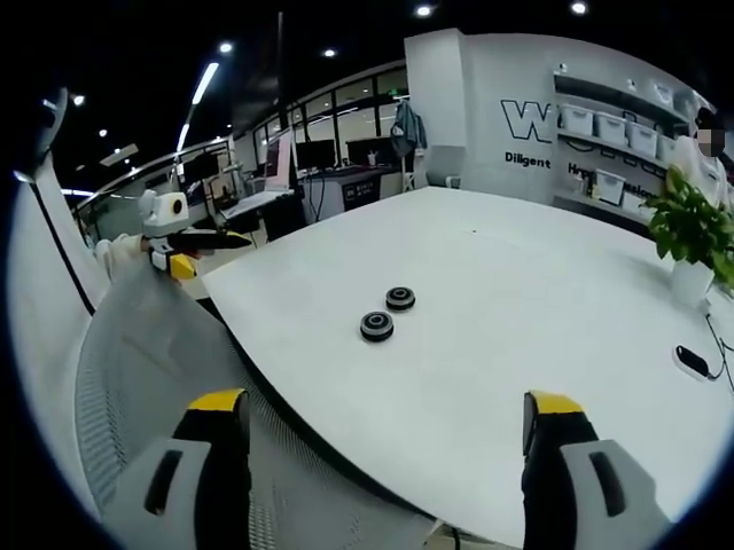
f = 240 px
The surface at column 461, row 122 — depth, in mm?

2035 mm

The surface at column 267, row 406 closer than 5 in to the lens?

No

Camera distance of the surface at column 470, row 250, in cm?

51.4 cm

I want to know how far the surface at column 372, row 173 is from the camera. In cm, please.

233.1 cm

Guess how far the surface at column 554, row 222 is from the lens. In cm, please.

67.8 cm

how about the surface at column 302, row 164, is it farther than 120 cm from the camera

Yes

